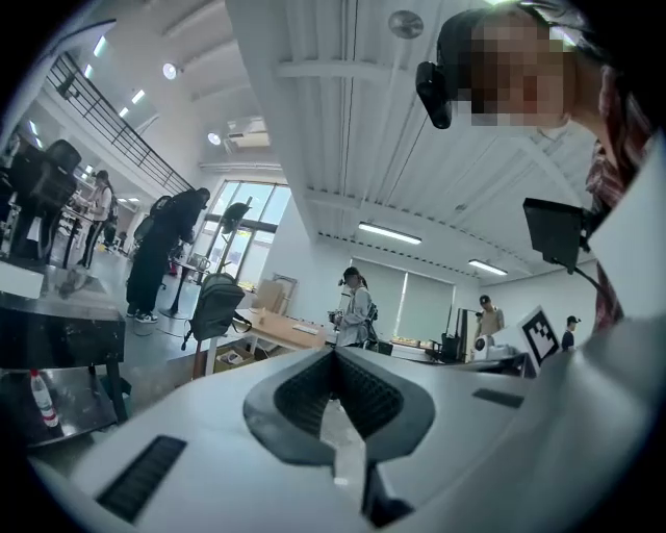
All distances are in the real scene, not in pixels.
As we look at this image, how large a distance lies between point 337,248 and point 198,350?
405.1 cm

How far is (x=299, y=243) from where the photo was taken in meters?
4.62

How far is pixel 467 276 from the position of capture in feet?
13.90

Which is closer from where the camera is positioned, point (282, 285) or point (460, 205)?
point (460, 205)

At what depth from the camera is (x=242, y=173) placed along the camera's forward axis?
5.33 metres

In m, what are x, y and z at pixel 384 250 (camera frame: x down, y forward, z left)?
(-0.510, 4.504, -1.597)

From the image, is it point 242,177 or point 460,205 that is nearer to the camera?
point 460,205

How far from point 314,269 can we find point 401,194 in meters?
2.98

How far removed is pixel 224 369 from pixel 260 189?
6183 millimetres

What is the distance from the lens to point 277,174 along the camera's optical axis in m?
5.25

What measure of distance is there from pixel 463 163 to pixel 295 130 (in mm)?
2017

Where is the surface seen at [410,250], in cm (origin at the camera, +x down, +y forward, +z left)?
(-46.8, 399.0, -217.0)

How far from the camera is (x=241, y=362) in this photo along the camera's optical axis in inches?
51.92

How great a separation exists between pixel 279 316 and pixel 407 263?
12.785 ft

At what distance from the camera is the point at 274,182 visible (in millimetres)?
5531

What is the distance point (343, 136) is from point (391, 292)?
3972mm

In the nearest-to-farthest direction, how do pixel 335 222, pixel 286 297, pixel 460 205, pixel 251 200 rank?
pixel 251 200 → pixel 460 205 → pixel 335 222 → pixel 286 297

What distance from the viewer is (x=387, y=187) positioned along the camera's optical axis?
2120mm

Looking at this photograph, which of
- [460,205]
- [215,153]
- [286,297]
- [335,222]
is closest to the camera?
[460,205]

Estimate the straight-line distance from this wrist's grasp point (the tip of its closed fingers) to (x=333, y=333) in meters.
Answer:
4.26

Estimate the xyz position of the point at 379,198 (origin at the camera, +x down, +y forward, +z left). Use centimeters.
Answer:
(-114.4, 240.9, -80.3)

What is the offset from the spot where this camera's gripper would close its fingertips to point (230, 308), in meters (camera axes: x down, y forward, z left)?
(0.238, 0.877, 0.715)

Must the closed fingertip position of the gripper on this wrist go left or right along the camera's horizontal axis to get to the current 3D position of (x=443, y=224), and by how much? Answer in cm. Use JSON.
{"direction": "right", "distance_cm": 207.8}

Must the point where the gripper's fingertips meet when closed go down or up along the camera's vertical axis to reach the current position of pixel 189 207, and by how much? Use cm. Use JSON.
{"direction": "up", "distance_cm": 68.9}

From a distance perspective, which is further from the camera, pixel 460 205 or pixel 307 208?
pixel 307 208

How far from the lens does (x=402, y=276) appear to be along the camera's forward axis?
14.593ft

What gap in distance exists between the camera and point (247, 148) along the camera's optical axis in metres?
4.82
